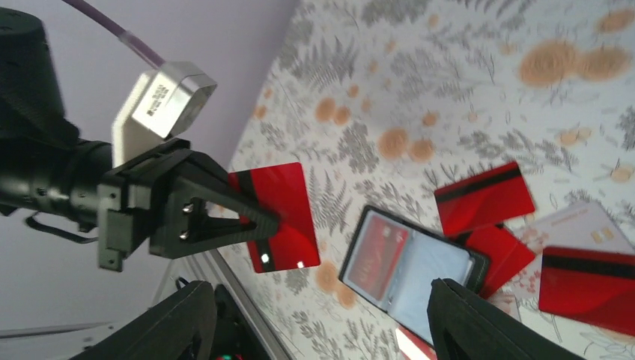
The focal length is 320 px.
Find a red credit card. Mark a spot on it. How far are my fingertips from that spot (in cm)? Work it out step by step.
Where the fingertips would meet: pixel (325, 297), depth ≈ 9.5 cm
Red credit card: pixel (488, 198), depth ≈ 31.3 cm
Forward = object depth − fingertip depth = 31.3 − 9.5 = 21.8 cm
Right of the fingertips ≈ 16.4 cm
Down from the fingertips ≈ -1.9 cm
Straight-line distance = √(forward² + right² + down²) = √(21.8² + 16.4² + (-1.9)²) = 27.3 cm
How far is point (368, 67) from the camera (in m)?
0.464
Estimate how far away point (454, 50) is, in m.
0.375
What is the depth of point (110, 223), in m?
0.186
